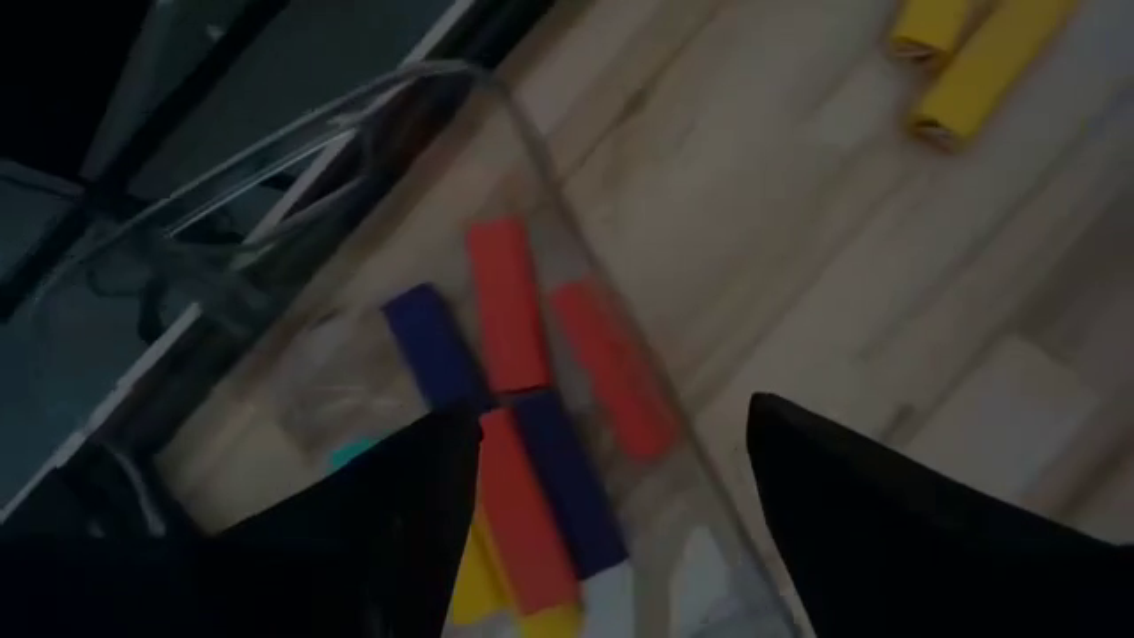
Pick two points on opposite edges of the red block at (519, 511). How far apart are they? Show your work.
Physical span: about 2.3 cm
Edges: (490, 523), (546, 502)
Apparent span = sqrt((546 - 490)^2 + (523 - 502)^2) = 60 px
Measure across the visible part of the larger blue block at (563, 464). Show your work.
Physical span: about 7.5 cm
Edges: (534, 392), (605, 568)
Apparent span = sqrt((605 - 534)^2 + (568 - 392)^2) = 190 px
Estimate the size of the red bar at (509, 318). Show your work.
Physical span: about 7.5 cm
Edges: (494, 219), (521, 391)
Apparent span = sqrt((521 - 494)^2 + (391 - 219)^2) = 174 px
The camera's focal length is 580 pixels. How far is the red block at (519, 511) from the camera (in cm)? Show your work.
Depth = focal length * physical span / apparent span = 580 * 2.3 / 60 = 22.2 cm
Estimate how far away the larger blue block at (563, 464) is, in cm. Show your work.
Depth = focal length * physical span / apparent span = 580 * 7.5 / 190 = 22.9 cm
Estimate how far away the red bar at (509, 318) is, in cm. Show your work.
Depth = focal length * physical span / apparent span = 580 * 7.5 / 174 = 25.0 cm
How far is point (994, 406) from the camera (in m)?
0.23
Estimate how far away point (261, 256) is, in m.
0.27
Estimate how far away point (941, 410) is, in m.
0.23
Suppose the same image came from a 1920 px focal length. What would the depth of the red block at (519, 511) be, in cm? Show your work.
Depth = focal length * physical span / apparent span = 1920 * 2.3 / 60 = 73.6 cm
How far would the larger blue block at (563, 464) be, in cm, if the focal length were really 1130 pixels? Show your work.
Depth = focal length * physical span / apparent span = 1130 * 7.5 / 190 = 44.6 cm
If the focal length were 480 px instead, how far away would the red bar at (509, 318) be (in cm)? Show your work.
Depth = focal length * physical span / apparent span = 480 * 7.5 / 174 = 20.7 cm
